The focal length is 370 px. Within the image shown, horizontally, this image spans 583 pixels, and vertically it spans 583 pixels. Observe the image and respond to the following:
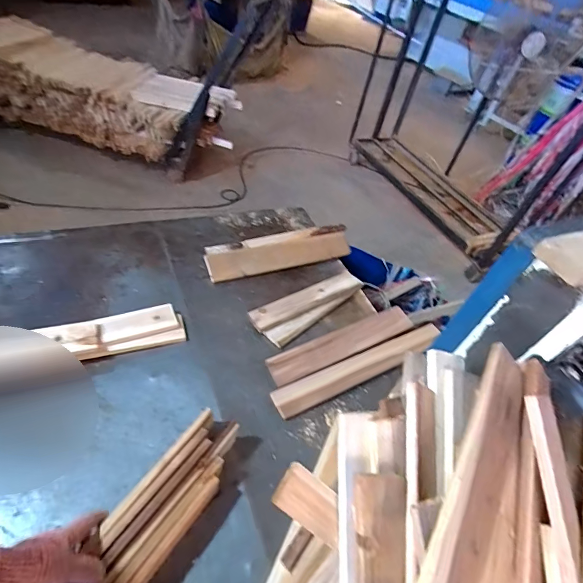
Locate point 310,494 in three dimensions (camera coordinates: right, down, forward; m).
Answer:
(0.023, 0.247, 0.457)

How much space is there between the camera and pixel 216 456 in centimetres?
63.9

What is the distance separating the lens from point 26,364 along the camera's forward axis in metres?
0.74

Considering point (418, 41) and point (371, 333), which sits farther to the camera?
point (418, 41)

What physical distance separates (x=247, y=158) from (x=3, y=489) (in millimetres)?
2501

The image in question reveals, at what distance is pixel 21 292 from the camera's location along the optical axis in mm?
882

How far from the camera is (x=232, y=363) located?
828 millimetres

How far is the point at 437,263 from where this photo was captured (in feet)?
7.18

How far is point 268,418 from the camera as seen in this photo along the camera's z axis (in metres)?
0.77

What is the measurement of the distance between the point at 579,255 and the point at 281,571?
63.6 centimetres

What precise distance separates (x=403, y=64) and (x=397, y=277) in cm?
170.1

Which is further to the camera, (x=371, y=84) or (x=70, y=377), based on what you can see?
(x=371, y=84)

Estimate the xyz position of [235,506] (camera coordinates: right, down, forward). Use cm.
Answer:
(-9.8, 37.1, 64.7)

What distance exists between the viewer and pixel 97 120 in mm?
2196

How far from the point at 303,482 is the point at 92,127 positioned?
2.52 m

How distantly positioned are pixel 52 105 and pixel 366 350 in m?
2.45

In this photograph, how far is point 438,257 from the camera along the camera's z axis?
2.21m

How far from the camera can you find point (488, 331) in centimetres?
72.3

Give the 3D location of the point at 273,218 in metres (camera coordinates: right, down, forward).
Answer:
(-0.057, -0.235, 1.207)

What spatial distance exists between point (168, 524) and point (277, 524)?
0.18m

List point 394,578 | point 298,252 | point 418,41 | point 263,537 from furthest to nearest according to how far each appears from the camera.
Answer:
point 418,41, point 298,252, point 263,537, point 394,578

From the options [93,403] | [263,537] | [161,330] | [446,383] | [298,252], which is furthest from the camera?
[298,252]

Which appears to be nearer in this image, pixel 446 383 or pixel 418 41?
pixel 446 383
